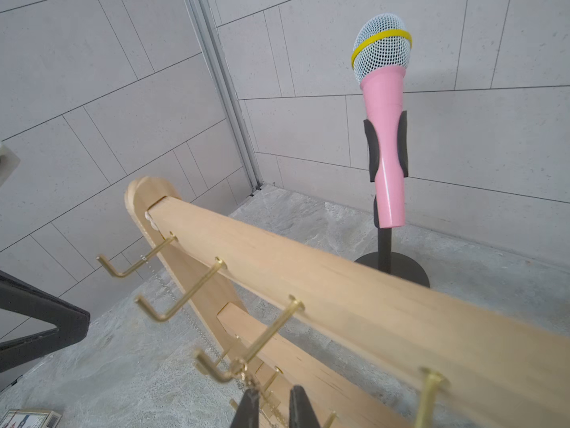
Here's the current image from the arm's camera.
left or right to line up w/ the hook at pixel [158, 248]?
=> left
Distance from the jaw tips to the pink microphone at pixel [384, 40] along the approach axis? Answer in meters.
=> 0.216
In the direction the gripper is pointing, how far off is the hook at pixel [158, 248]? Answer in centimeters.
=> 6.1
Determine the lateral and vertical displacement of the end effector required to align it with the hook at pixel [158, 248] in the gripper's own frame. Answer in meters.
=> left 0.060 and up 0.024
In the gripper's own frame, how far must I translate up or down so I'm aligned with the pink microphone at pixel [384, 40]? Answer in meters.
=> up 0.132
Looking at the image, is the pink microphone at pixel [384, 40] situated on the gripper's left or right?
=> right
